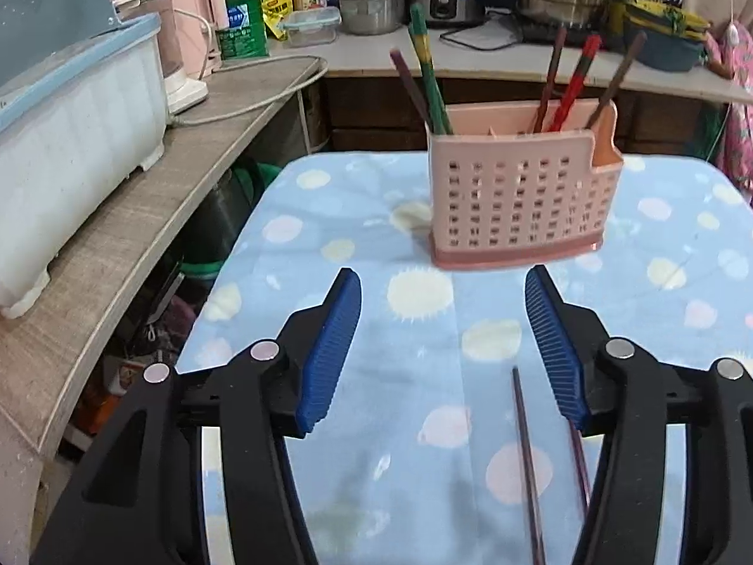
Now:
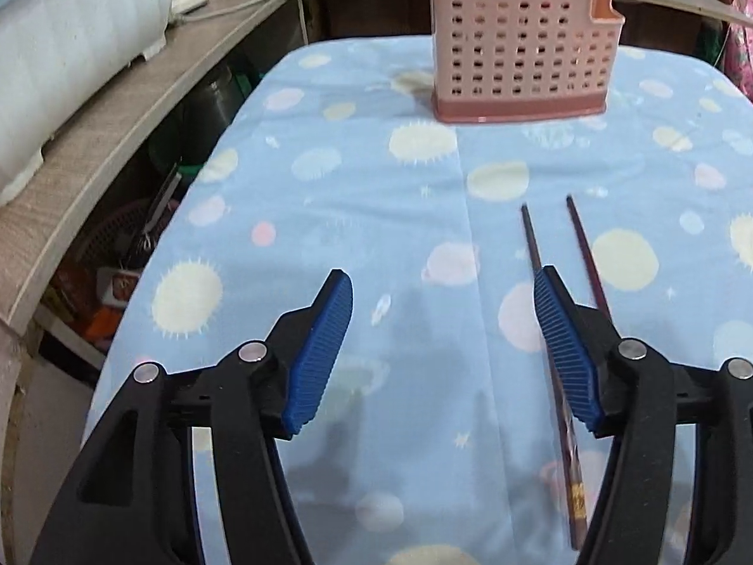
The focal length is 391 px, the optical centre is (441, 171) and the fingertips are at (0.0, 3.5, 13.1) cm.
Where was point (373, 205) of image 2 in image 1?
[373, 364]
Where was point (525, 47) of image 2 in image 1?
[523, 202]
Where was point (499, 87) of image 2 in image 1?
[495, 238]
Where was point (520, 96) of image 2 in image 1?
[517, 245]
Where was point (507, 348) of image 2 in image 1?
[492, 502]
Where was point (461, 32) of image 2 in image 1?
[458, 191]
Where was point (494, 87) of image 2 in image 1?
[490, 239]
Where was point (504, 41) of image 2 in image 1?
[501, 198]
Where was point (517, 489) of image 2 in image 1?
out of view
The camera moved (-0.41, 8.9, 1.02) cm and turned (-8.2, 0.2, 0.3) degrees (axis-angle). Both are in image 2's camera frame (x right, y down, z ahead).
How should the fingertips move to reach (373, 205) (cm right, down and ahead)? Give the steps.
Same point in image 1: (373, 364)
Lens distortion: too large to triangulate
Depth by eye ≈ 29.5 cm
Right of the camera = (x − centre x) × depth / focal length = (373 − 441) × 29.5 / 391 = -5.1 cm
Down from the camera = (y − centre y) × depth / focal length = (205 − 171) × 29.5 / 391 = 2.6 cm
Offset = (right, down, depth) − fingertips = (-5.1, 2.6, 29.5) − (0.0, 3.5, 13.1) = (-5.1, -0.9, 16.4) cm
Between the fingers? no
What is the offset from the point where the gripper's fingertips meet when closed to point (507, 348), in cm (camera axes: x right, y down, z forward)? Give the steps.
Same point in image 1: (492, 502)
Lens distortion: too large to triangulate
Depth by eye ≈ 21.0 cm
Right of the camera ≈ 3.9 cm
Down from the camera ≈ 10.4 cm
Offset = (right, down, depth) − fingertips = (3.9, 10.4, 21.0) − (0.0, 3.5, 13.1) = (3.9, 6.9, 7.9) cm
Between the fingers? no
